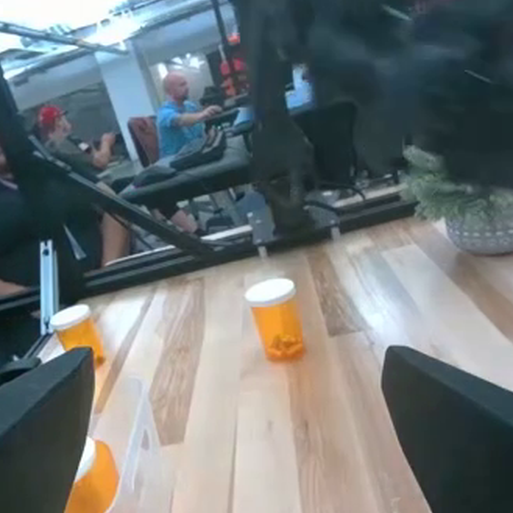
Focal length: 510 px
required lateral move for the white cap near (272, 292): Right
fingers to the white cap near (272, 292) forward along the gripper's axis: 32 cm
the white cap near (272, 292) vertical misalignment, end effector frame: Down: 11 cm
